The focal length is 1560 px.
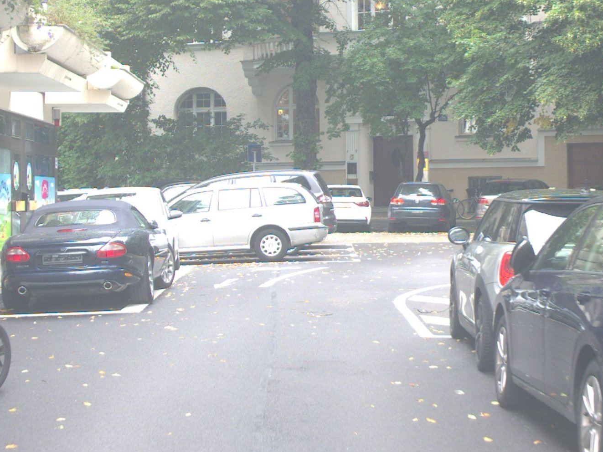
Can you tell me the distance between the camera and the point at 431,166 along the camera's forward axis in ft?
181

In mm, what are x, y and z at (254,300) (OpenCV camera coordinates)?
(-570, 897, 19025)

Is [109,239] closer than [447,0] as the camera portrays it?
Yes

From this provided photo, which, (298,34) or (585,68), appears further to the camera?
(298,34)

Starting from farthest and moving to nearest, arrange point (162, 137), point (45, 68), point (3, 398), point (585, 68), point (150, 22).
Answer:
point (162, 137) → point (150, 22) → point (585, 68) → point (45, 68) → point (3, 398)

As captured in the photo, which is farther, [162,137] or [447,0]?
[162,137]

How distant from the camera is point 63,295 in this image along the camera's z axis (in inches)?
721

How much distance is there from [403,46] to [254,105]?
14077 millimetres

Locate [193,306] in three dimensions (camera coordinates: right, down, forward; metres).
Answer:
(-1.28, 0.95, 18.55)

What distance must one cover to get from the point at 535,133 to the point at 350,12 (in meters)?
14.6

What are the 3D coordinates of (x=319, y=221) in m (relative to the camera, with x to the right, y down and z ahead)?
(0.33, -0.08, 28.68)

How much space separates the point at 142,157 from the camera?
5247cm

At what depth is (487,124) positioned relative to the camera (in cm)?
4409

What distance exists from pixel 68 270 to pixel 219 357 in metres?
5.35

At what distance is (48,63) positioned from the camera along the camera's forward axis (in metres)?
25.1

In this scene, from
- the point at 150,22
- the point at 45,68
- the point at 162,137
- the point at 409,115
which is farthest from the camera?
the point at 409,115

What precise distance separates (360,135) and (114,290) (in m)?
38.6

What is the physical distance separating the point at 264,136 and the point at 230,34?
13.6 feet

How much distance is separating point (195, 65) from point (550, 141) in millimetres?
14706

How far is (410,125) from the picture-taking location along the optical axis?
55.9 m

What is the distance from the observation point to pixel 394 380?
11.8 meters

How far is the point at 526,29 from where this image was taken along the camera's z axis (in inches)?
1797

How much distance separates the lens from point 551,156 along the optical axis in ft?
173
